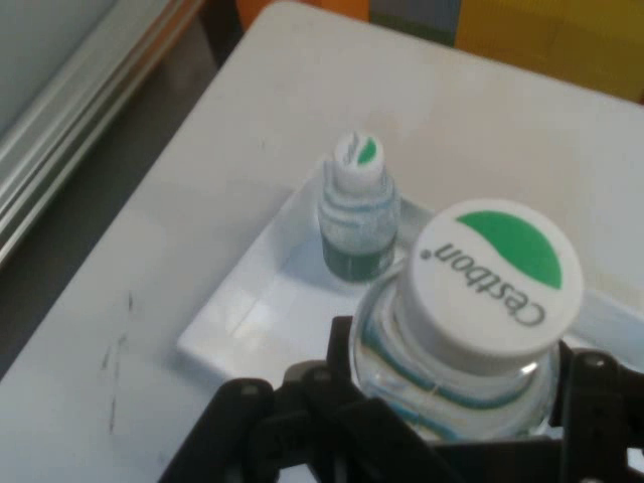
1. How far back from the lens is the leaning bottle at (356, 215)?
422 millimeters
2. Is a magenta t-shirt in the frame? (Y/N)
N
